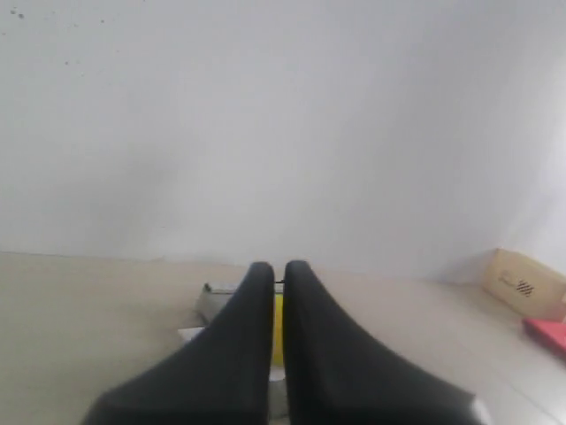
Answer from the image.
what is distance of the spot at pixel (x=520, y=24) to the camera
102.4 centimetres
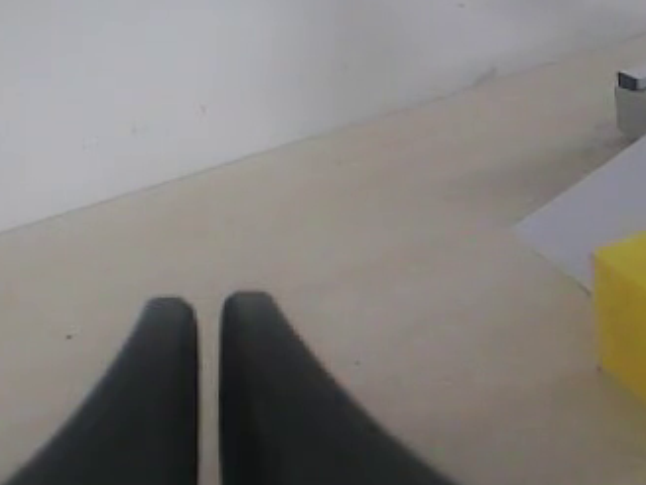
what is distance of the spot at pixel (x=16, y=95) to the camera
63.6 centimetres
